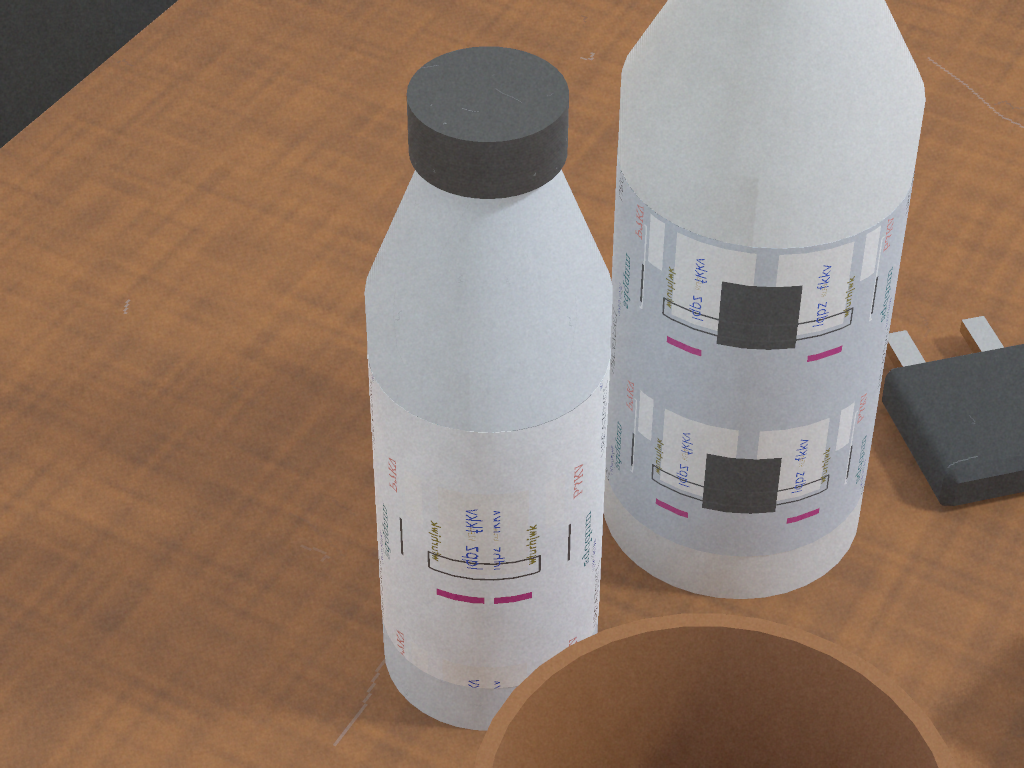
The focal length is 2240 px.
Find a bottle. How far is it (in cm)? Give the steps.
Position in the image: (487, 390)
Edge pixels: (369, 388), (608, 388)
Span in the image = 608 - 369 = 239 px
Physical span ≈ 4.8 cm
Depth = focal length · physical span / span in the image = 2240 · 4.8 / 239 = 45.0 cm
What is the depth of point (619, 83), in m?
0.683
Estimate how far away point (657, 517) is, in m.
0.522
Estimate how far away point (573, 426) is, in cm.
44.6
